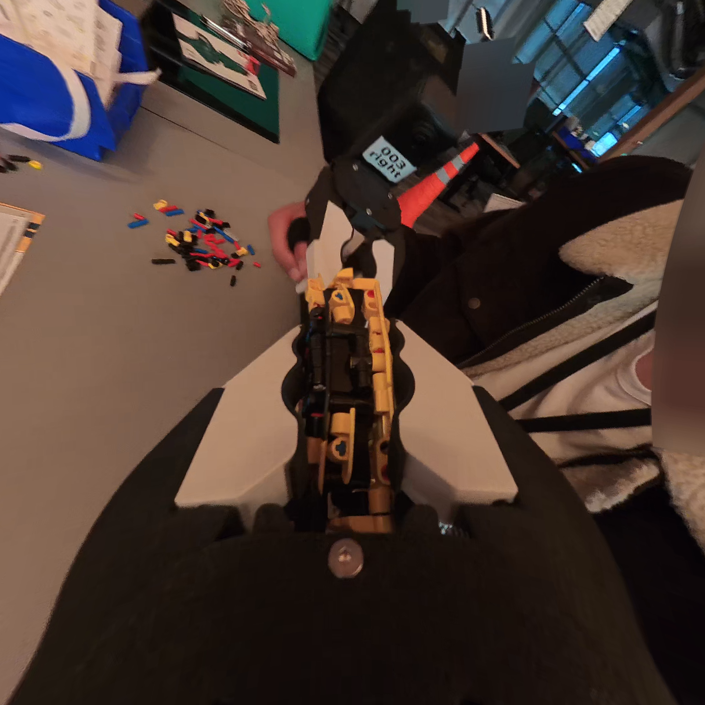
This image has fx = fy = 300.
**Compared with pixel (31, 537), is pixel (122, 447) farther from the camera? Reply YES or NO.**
YES.

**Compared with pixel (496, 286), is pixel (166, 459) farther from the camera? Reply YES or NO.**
NO.

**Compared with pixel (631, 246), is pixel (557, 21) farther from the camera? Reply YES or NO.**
YES.

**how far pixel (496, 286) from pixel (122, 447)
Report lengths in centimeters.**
Best guess: 41.4 cm.

